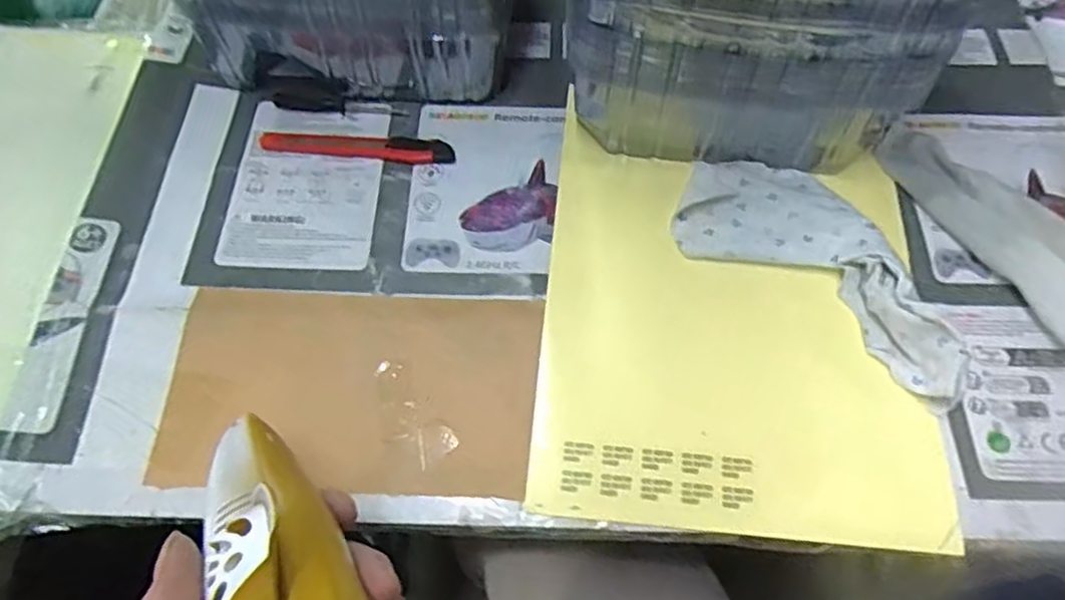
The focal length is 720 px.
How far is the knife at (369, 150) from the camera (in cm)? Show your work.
Edge pixels: (258, 140), (456, 154)
Physical size across the view ≈ 12.9 cm
Size in the image = √((456 − 258)² + (154 − 140)²) = 198 px
Distance = focal length × physical size / size in the image = 720 × 12.9 / 198 = 46.9 cm
